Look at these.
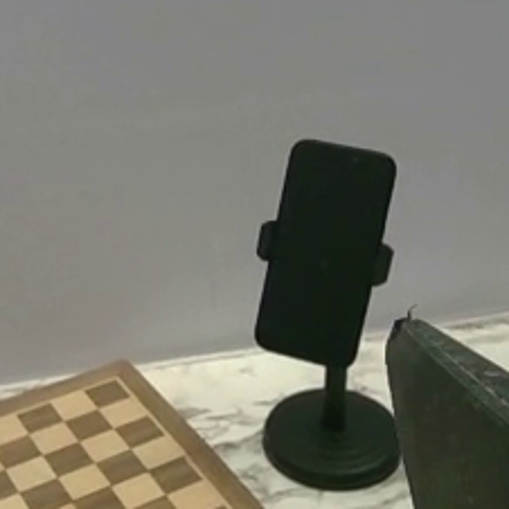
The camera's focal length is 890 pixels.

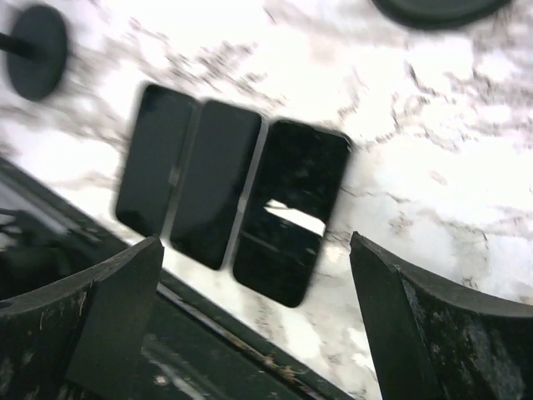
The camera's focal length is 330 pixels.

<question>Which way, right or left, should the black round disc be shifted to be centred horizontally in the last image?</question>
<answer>right</answer>
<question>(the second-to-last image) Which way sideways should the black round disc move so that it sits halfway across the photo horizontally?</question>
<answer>left</answer>
